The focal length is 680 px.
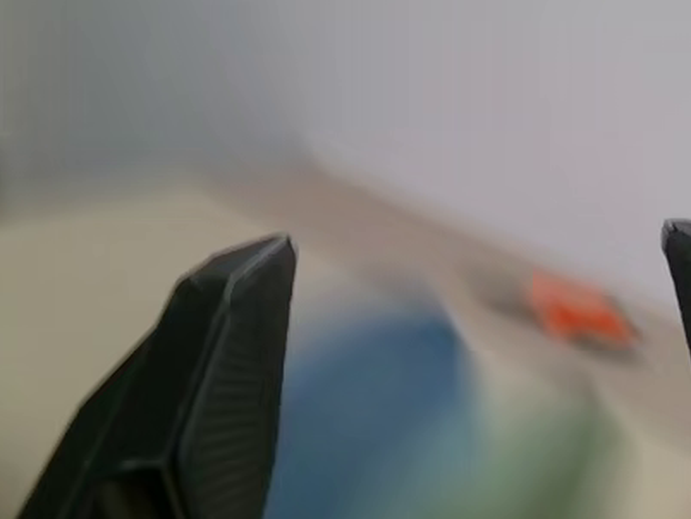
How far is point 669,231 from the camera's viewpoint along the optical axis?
9.7cm

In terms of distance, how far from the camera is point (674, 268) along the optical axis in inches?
3.72

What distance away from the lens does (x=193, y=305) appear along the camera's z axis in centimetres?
7.5

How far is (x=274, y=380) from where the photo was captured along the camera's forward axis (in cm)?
8.8

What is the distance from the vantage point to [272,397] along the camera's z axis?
8.7cm

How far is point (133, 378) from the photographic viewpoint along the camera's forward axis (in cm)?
6.7

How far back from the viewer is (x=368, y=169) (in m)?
0.869
